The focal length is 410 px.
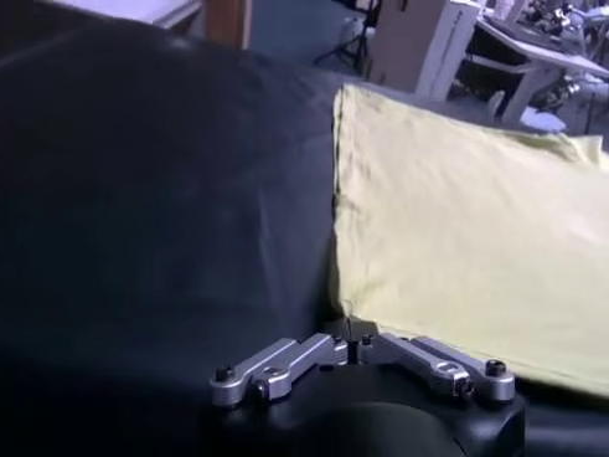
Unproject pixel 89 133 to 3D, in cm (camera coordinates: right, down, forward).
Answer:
(-19.7, -8.7, 38.8)

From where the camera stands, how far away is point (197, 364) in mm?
234

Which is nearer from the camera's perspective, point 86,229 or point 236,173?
point 86,229

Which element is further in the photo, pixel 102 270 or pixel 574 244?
pixel 574 244

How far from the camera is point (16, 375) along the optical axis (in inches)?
8.36

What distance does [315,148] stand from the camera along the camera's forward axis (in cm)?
45.9

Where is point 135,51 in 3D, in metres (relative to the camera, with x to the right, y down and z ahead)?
(-0.225, -0.236, 0.559)

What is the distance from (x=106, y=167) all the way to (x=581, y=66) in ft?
5.117

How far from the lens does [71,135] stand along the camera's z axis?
1.240ft

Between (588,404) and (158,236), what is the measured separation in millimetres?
326

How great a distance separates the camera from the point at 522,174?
0.519 metres

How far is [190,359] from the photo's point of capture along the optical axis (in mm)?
236

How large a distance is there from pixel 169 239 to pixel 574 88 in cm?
242.1

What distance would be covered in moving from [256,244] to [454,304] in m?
0.162

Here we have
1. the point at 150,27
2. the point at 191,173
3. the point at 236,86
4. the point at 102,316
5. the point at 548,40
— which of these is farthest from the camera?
the point at 548,40

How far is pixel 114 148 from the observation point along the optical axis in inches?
14.84

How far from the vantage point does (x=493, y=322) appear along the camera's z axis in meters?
0.306

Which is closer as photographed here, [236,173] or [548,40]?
[236,173]

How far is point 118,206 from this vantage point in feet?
1.050

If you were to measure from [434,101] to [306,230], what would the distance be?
17.82 inches

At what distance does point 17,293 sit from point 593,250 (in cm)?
50.2

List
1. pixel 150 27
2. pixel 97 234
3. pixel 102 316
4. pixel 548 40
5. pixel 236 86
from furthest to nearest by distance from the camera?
1. pixel 548 40
2. pixel 150 27
3. pixel 236 86
4. pixel 97 234
5. pixel 102 316

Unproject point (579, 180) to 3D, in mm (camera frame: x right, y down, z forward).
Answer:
(388, -67, 546)
